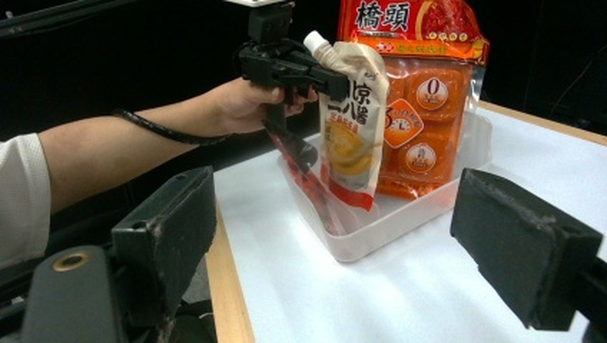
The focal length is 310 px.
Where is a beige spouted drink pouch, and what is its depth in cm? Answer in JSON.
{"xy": [352, 117], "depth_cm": 30.4}
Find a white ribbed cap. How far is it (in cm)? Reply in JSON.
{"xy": [315, 40], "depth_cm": 29.1}
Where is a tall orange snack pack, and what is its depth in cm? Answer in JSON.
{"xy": [423, 33], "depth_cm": 38.2}
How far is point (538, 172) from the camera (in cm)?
39.7
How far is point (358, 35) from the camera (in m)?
0.403
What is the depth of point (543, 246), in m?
0.061
